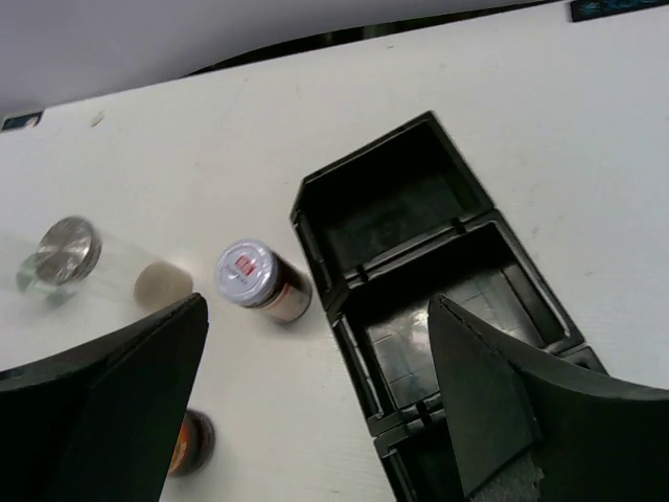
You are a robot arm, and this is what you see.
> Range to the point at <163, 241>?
~0.547 meters
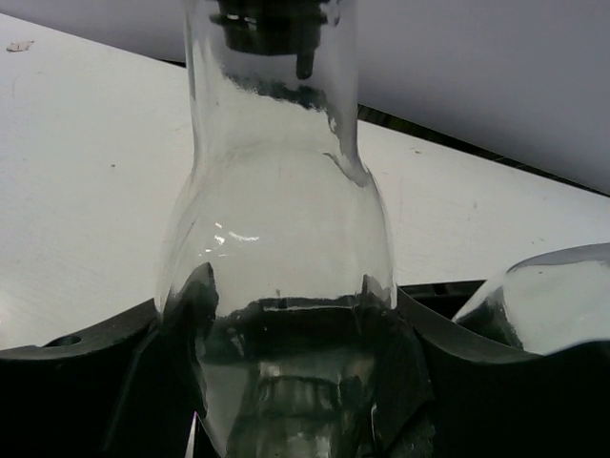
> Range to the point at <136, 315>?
~0.094 meters
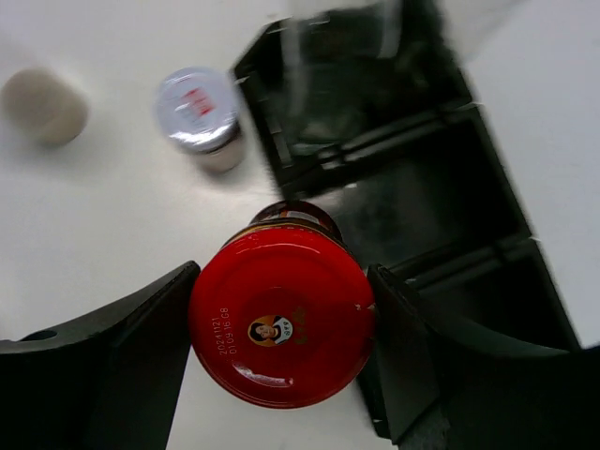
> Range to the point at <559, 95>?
~0.384 meters
